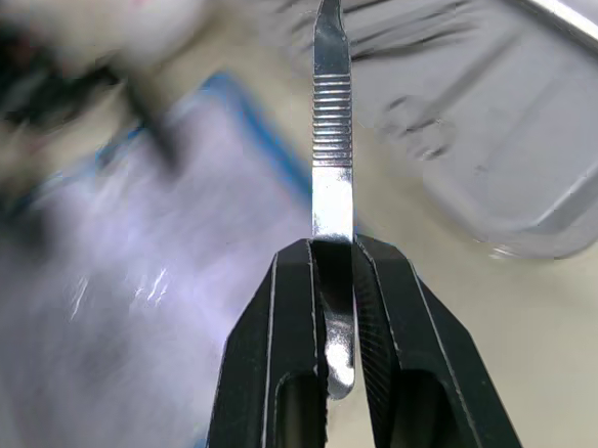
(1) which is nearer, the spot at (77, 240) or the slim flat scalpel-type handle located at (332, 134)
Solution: slim flat scalpel-type handle located at (332, 134)
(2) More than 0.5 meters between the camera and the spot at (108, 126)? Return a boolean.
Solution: False
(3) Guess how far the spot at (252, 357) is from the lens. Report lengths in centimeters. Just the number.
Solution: 6.1
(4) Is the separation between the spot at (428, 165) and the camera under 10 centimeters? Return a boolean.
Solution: False
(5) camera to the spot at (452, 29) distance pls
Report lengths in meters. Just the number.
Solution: 0.288
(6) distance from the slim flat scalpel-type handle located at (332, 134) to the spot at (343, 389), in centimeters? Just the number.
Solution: 6.3
